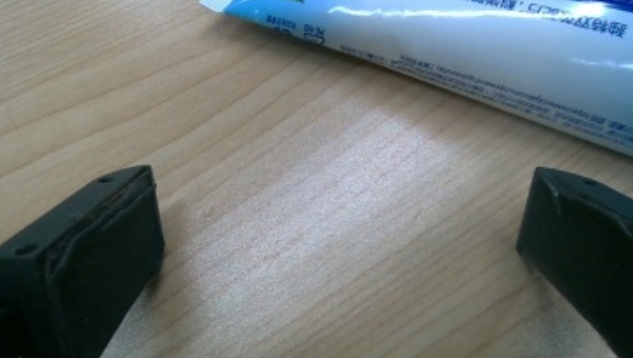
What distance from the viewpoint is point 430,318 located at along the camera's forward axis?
9.3 cm

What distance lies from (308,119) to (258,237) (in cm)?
3.9

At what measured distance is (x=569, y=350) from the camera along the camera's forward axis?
0.298 feet

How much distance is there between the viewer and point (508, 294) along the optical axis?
96mm

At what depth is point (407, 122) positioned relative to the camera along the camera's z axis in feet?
0.380

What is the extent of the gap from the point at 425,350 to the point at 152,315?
0.221 feet

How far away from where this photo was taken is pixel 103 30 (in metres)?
0.128

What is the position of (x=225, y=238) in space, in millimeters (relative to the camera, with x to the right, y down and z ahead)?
(-24, 16, 100)

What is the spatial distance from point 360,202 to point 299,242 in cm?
2.0

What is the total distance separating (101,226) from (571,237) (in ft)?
0.291

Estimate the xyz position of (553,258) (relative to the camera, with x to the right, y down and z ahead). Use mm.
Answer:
(50, 17, 79)

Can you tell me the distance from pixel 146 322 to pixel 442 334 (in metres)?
0.072

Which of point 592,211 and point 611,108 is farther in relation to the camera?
point 611,108

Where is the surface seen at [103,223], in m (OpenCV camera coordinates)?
(-0.038, 0.008, 0.066)

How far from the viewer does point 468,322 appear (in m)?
0.093

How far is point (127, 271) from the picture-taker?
0.073 m

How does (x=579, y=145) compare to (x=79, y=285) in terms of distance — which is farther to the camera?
(x=579, y=145)

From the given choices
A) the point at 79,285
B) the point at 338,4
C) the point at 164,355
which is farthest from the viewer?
the point at 338,4

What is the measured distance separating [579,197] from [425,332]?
0.046 m

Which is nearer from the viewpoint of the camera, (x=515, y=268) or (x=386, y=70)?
(x=515, y=268)

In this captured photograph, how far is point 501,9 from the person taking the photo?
0.097m

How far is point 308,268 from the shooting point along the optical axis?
97 mm

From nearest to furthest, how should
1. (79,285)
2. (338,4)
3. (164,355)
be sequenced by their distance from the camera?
(79,285)
(164,355)
(338,4)
